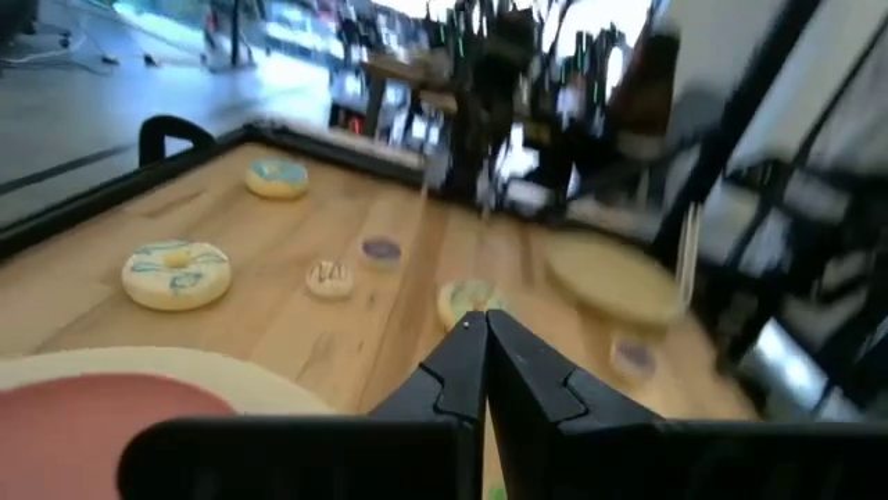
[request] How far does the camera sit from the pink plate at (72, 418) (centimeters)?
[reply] From the viewpoint of this photo, the pink plate at (72, 418) is 25.6 centimeters away.
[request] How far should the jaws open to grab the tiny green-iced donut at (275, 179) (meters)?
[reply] Width-wise, the tiny green-iced donut at (275, 179) comes in at 0.079 meters.
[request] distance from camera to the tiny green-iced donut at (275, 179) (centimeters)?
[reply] Looking through the camera, the tiny green-iced donut at (275, 179) is about 60.3 centimeters away.
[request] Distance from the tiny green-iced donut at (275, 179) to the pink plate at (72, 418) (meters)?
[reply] The distance of the pink plate at (72, 418) from the tiny green-iced donut at (275, 179) is about 0.398 meters.
